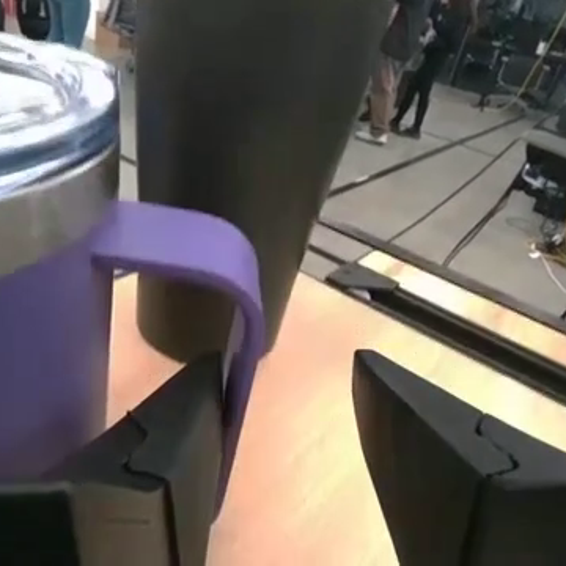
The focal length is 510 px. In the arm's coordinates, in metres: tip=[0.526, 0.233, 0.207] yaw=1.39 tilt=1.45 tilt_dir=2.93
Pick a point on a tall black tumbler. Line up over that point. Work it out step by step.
Tall black tumbler: at (252, 65)
Spot straight below the gripper: (242, 546)
Error right in the picture ≈ -0.019 m
Error up in the picture ≈ 0.053 m
Picture right, in the arm's axes = (cos(yaw), sin(yaw)) = (cos(1.39), sin(1.39)) = (0.180, 0.984)
Picture up, in the arm's axes = (-sin(yaw), cos(yaw)) = (-0.984, 0.180)
Move = error right × picture right + error up × picture up = -0.019 × (0.180, 0.984) + 0.053 × (-0.984, 0.180) = (-0.056, -0.009) m
New position = tip + move = (0.526, 0.233) + (-0.056, -0.009) = (0.470, 0.224) m
Length of the move = √((-0.056)² + (-0.009)²) = 0.057 m
Lined up to begin with (within 0.02 m)? 0.057 ≥ 0.02, so no
